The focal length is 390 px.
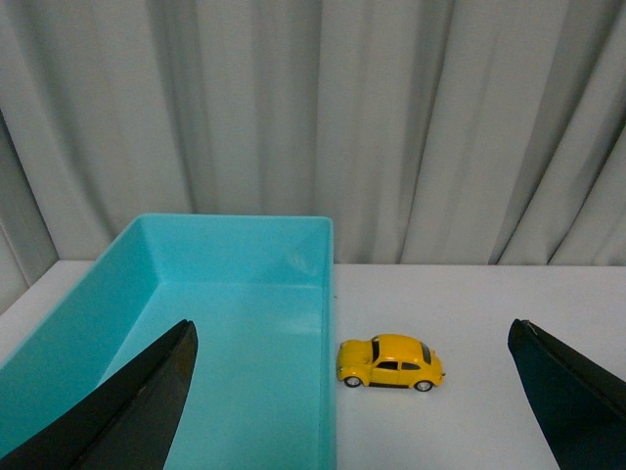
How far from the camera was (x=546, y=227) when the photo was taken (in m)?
0.539

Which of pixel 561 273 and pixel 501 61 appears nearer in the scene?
pixel 501 61

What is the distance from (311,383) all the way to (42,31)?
0.463 m

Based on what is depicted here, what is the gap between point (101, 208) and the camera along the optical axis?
0.537m

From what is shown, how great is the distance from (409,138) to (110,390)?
18.02 inches

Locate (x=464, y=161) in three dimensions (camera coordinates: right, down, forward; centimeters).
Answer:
(18.4, -9.7, 47.3)

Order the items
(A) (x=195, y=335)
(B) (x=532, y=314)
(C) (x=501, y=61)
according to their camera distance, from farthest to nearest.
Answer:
(B) (x=532, y=314), (C) (x=501, y=61), (A) (x=195, y=335)

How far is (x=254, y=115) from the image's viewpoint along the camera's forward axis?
1.476 ft

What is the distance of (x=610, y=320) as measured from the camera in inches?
19.17

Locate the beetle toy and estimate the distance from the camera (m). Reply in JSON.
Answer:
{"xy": [390, 361], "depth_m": 0.379}

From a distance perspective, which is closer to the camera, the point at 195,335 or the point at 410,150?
the point at 195,335

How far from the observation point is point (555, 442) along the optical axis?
0.281ft

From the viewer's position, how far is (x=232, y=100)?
0.440 metres

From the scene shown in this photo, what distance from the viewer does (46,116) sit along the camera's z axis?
44.3 centimetres

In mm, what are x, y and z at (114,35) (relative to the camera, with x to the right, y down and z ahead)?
(-204, -211, 399)

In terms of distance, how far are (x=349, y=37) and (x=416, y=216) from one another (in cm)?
24.1

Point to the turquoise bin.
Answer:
(210,223)

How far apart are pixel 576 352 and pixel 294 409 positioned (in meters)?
0.324

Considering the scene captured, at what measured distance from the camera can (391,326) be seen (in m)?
0.471
